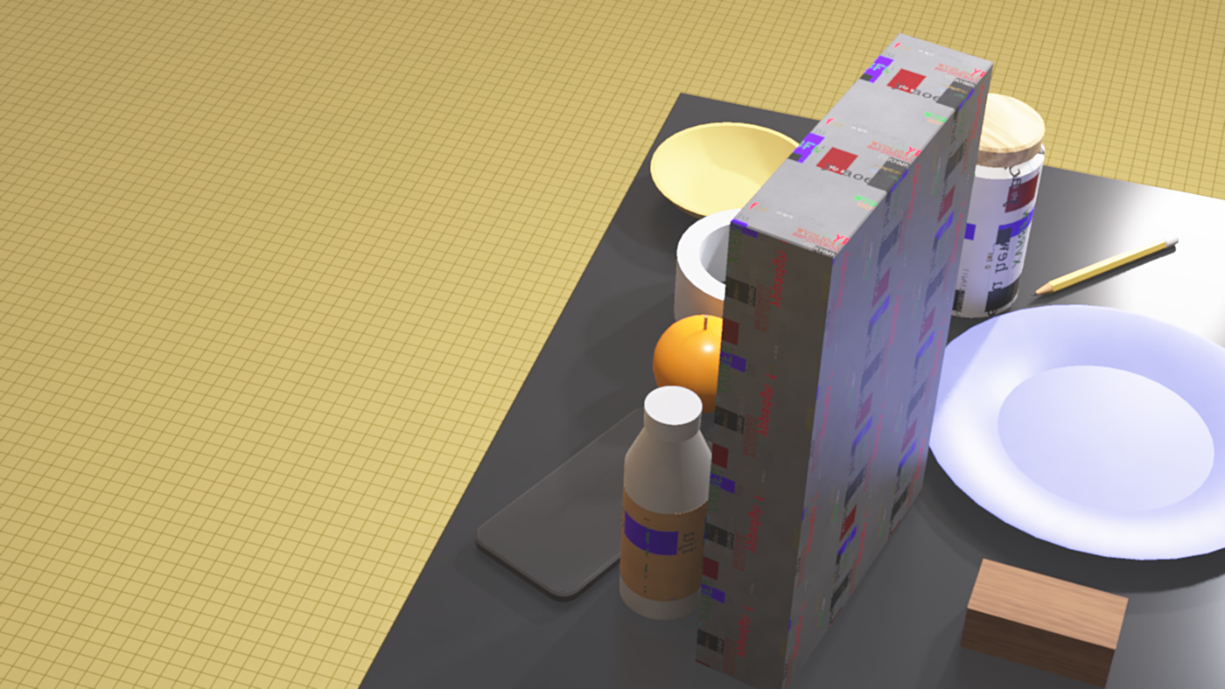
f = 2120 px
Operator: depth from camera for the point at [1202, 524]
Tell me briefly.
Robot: Somewhere near 124 cm.
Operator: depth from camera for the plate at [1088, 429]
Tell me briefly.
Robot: Somewhere near 131 cm.
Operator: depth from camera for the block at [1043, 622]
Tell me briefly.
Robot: Somewhere near 115 cm.
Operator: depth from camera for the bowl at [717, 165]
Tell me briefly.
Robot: Somewhere near 151 cm.
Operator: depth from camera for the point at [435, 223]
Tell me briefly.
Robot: Somewhere near 274 cm.
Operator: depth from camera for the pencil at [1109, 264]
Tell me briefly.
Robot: Somewhere near 143 cm.
